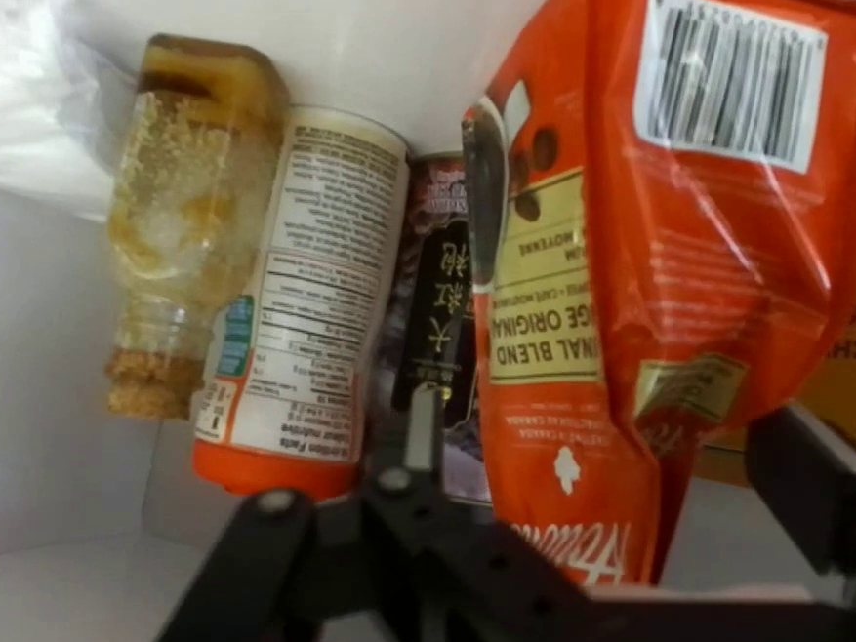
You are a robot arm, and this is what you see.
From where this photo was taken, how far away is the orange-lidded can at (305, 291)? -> Roughly 25.7 cm
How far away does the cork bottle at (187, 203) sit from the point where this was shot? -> Roughly 22.3 cm
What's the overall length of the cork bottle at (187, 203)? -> Roughly 12.0 cm
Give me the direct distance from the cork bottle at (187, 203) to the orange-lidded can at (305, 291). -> Roughly 5.1 cm
